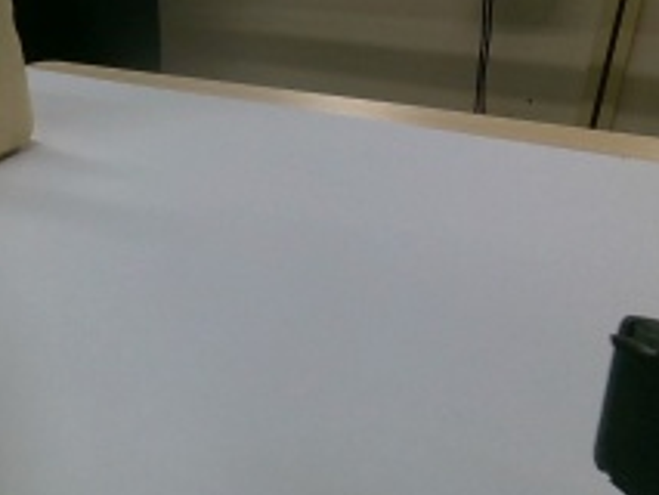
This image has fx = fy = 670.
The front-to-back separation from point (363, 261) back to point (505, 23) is 114.6 centimeters.
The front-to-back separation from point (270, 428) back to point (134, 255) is 9.3 centimeters.
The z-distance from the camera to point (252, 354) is 24.2 centimeters.
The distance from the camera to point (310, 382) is 23.1 centimeters.
